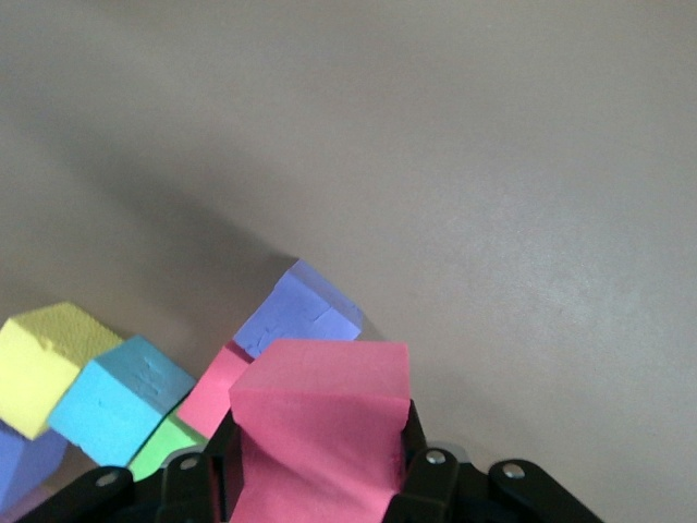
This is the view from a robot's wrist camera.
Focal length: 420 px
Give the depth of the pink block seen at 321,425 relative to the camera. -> I'd say 13.5 cm.
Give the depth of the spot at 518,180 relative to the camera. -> I'd say 31.0 cm.
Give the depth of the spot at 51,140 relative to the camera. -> I'd say 32.4 cm.
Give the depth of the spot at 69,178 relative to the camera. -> I'd say 32.6 cm.
